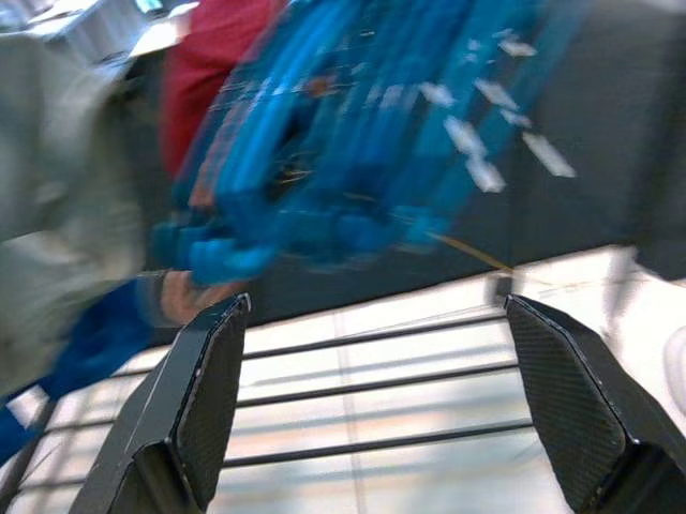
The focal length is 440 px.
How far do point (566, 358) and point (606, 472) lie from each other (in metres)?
0.02

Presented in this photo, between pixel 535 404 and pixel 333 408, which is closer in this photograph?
pixel 535 404

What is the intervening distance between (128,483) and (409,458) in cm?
77.8

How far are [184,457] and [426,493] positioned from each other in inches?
30.01

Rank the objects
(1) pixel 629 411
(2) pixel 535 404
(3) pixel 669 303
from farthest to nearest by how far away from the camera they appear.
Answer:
(3) pixel 669 303, (2) pixel 535 404, (1) pixel 629 411

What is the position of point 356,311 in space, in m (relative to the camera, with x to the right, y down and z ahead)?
(0.034, 0.139, 0.986)

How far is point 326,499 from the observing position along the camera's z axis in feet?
2.43

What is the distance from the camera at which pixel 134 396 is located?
7.6 cm

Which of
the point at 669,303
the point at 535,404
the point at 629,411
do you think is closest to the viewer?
the point at 629,411

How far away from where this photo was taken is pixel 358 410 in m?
0.82

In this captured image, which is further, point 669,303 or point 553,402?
point 669,303

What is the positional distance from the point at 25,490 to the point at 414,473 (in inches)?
30.02

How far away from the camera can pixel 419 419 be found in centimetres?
78.7

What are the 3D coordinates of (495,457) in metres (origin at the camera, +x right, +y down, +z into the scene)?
(0.259, 0.349, 0.722)

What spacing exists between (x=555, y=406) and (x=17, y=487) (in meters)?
0.99

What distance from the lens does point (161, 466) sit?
6.8 centimetres

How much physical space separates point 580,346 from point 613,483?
24 mm

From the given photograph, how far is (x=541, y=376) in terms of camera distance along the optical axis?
0.313 feet

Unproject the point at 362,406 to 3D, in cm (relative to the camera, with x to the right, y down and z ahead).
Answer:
(4.1, 29.9, 82.7)

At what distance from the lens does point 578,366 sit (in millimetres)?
81

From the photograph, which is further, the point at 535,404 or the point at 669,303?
the point at 669,303

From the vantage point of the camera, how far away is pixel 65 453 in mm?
896

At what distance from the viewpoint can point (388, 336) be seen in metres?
0.91
